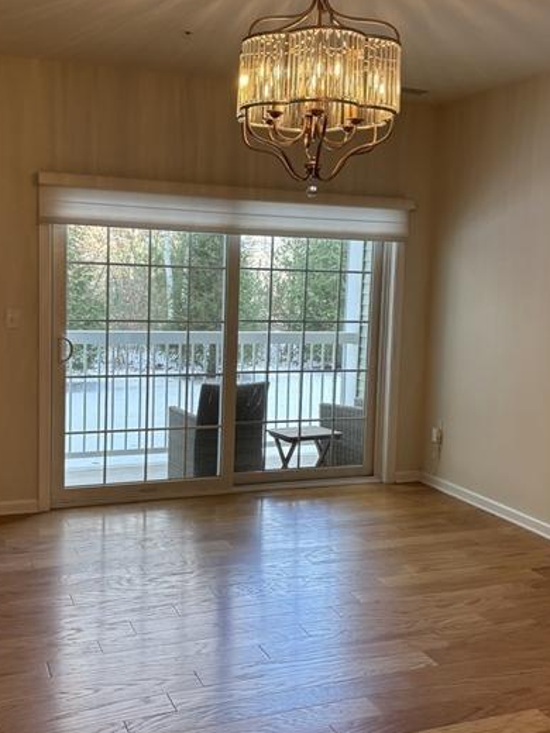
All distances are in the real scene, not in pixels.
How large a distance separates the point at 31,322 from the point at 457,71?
111 inches

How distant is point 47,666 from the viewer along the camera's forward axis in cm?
287

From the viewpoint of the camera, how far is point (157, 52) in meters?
4.20

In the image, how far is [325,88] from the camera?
244 centimetres

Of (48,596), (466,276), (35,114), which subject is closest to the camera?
(48,596)

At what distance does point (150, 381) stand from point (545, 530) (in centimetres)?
250

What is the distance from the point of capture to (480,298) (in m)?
5.06

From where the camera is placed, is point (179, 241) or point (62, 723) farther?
point (179, 241)

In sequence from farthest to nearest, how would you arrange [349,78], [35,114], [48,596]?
[35,114] → [48,596] → [349,78]

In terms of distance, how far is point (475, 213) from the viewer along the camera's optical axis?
509 centimetres

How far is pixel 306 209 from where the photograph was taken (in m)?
5.06

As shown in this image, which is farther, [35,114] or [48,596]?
[35,114]

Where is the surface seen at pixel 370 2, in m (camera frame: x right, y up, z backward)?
(0.41, 1.58, -3.39)

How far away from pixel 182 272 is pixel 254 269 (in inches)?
19.4

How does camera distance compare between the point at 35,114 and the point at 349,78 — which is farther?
the point at 35,114

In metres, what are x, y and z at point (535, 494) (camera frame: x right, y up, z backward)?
(1.51, -0.74, -4.63)

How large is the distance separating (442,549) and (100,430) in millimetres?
2143

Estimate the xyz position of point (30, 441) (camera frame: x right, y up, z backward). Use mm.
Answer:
(-1447, -445, -4616)

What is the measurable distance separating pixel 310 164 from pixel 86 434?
2705 millimetres

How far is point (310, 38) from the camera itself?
244 centimetres

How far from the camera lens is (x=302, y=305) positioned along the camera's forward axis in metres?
5.32

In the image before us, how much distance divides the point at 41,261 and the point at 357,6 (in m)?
2.24

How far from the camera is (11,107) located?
4354mm
